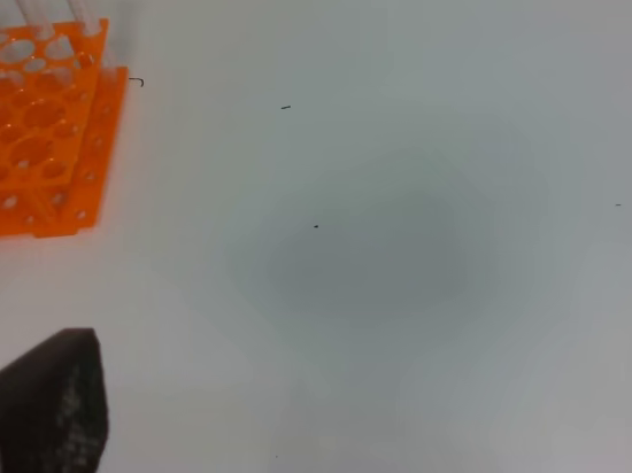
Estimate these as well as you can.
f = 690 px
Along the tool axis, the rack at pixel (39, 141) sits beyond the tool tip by 34.7 cm.
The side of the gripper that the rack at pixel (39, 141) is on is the left.
